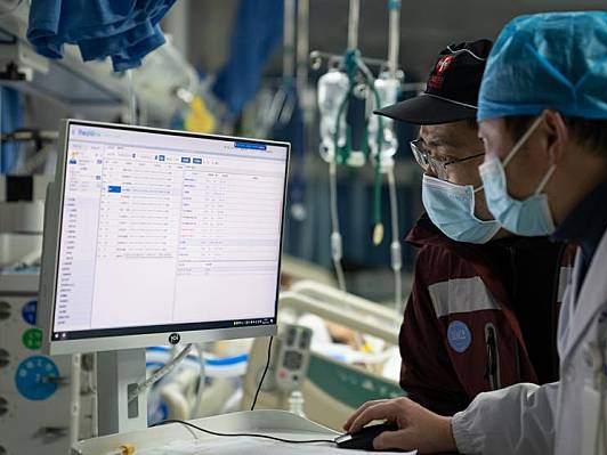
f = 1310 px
To pick up the computer monitor, how wide is it across? Give it in m.
0.43m
How wide is the medical tubing at [378, 156], so I know how far to open the claw? Give it in m.
0.01m
Depth-wise, the man wearing black cap at [469, 259] or the blue surgical cap at [580, 71]: which comes first?
The blue surgical cap
